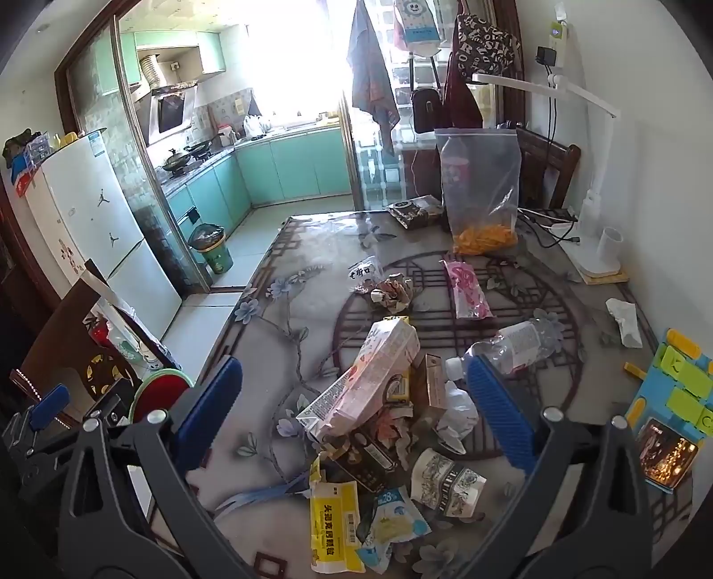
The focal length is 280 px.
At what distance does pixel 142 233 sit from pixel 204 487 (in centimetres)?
191.0

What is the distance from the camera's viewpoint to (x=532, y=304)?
42.3 centimetres

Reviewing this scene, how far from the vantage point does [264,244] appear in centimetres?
225.1

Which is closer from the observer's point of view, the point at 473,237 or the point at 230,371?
the point at 230,371

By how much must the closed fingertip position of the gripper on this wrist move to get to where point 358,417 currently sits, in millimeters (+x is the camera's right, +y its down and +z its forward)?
(2, 89, 97)

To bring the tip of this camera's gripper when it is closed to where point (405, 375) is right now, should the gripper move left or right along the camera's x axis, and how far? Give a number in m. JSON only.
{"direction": "right", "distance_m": 0.059}

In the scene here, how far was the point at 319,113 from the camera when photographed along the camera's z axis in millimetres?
2470

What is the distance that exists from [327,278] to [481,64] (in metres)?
0.866

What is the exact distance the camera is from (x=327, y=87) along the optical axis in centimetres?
240.0

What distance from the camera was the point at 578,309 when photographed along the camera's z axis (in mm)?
388

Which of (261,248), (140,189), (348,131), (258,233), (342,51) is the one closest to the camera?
(342,51)

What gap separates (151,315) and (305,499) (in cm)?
179.0

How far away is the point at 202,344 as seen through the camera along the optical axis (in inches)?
57.98

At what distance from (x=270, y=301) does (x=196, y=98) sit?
3291 millimetres

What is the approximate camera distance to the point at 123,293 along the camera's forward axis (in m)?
1.241

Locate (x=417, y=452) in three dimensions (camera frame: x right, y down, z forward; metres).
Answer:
(0.077, 0.214, 0.284)

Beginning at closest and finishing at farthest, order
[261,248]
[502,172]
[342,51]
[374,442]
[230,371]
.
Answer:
[230,371]
[374,442]
[502,172]
[342,51]
[261,248]

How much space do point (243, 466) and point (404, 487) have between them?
0.704ft

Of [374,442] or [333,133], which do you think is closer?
[374,442]

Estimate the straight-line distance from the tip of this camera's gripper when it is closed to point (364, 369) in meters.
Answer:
0.148

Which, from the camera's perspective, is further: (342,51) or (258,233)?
(258,233)

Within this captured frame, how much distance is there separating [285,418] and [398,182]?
113.2 cm

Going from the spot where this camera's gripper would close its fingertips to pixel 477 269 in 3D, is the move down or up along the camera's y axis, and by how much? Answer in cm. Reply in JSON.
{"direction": "up", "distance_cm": 5.7}

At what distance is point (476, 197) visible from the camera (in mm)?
507

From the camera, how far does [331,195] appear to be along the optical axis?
9.008ft

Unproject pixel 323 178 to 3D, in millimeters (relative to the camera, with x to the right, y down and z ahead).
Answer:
(-319, -1017, 2625)

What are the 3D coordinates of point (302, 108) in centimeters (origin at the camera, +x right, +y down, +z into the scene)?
(-58.1, -189.3, 256.8)
